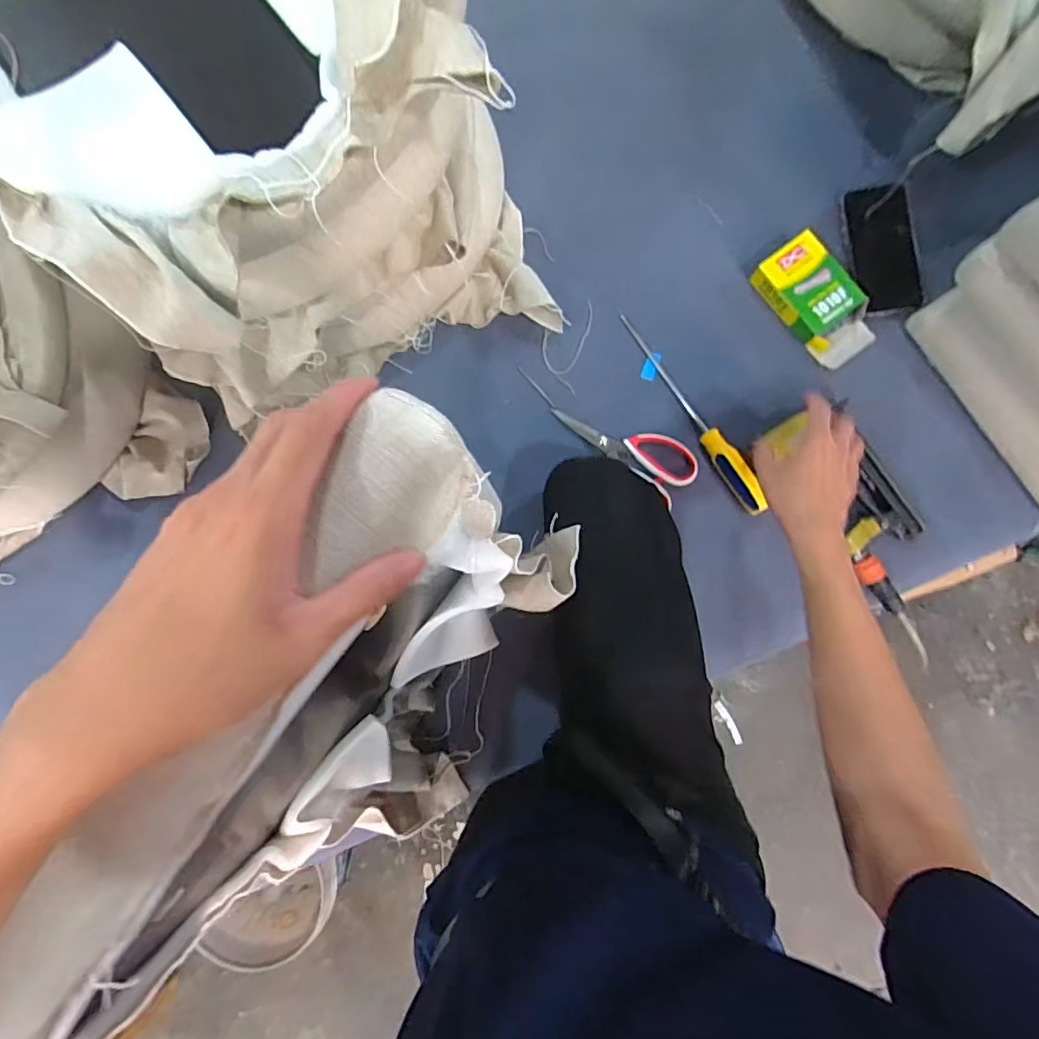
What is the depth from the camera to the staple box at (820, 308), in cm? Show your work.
Edges: (776, 249), (861, 352)
True size across the view ~ 16.4 cm
Size in the image = sqrt((861 - 776)**2 + (352 - 249)**2) = 134 px
Focal length ~ 540 px
Distance = focal length * true size / size in the image = 540 * 16.4 / 134 = 66.1 cm
